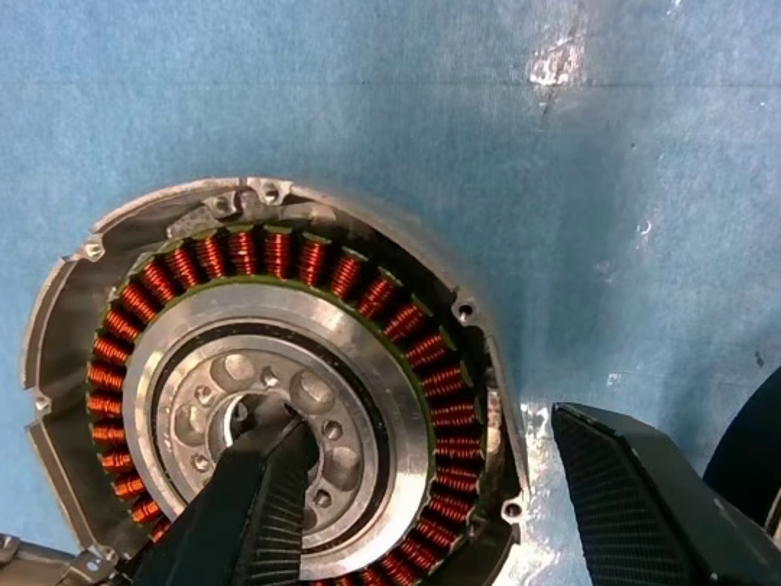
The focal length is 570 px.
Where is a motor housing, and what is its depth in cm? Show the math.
Position in the image: (346, 466)
Endpoints: (54, 267), (517, 541)
Span in the image = sqrt((517 - 54)**2 + (541 - 267)**2) = 538 px
Real span ~ 9.6 cm
Depth = focal length * real span / span in the image = 570 * 9.6 / 538 = 10.2 cm
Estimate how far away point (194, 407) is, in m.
0.11
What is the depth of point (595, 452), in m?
0.10
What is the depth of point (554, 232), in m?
0.11
